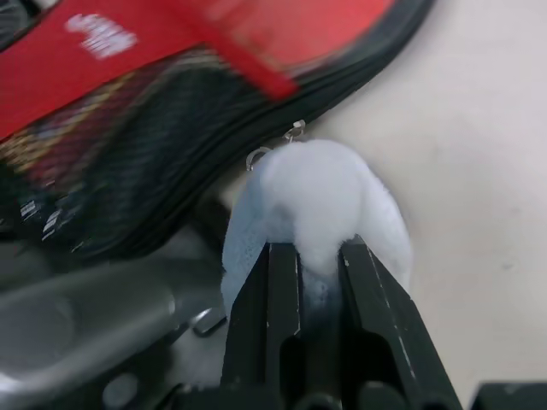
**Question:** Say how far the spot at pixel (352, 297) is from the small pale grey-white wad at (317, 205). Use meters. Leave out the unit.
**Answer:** 0.027

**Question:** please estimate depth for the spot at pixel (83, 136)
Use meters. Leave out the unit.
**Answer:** 0.152

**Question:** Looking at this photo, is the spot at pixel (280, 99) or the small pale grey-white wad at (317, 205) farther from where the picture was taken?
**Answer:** spot at pixel (280, 99)

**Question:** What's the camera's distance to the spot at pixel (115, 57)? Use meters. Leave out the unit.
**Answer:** 0.161

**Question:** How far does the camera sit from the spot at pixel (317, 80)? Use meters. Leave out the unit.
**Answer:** 0.158

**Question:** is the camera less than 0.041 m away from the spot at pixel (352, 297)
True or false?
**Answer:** false

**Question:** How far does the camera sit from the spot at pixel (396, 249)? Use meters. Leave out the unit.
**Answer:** 0.104

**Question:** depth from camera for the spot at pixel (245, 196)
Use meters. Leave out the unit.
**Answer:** 0.098

